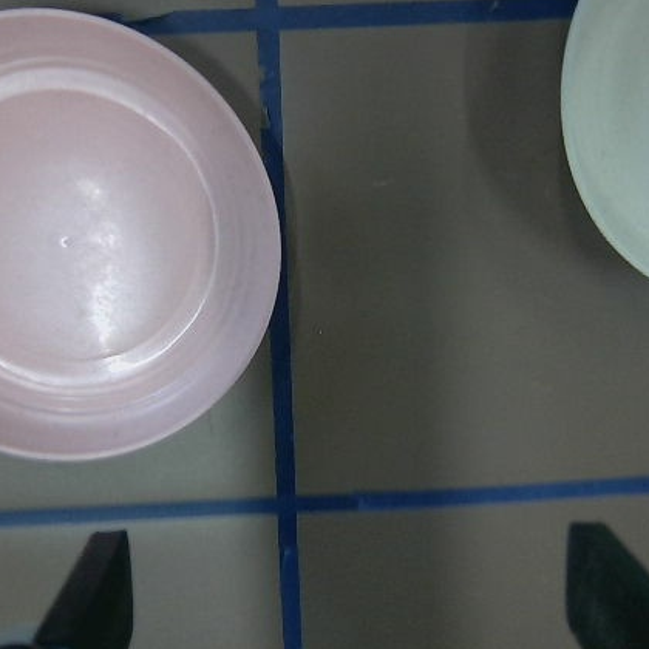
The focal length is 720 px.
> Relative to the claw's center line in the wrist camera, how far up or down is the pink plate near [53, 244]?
5.7cm up
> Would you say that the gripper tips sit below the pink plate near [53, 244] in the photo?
Yep
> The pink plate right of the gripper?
Nope
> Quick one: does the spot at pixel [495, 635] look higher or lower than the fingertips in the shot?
Lower
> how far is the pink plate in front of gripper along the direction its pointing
19.0cm
